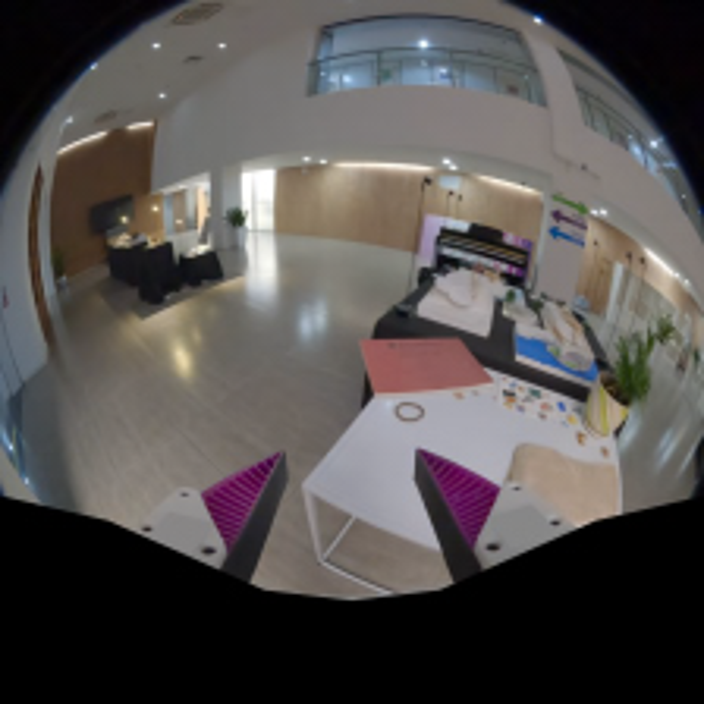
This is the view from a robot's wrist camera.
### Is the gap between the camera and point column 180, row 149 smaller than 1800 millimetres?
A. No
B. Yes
A.

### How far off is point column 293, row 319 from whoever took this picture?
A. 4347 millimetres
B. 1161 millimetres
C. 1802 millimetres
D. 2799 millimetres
D.

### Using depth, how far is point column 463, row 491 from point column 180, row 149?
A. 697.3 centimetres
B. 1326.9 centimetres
A.

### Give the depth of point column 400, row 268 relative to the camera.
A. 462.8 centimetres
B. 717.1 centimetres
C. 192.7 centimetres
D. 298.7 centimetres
A.

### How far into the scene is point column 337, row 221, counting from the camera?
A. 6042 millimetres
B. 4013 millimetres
A.

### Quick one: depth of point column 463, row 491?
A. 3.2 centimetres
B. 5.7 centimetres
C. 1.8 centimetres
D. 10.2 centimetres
D.

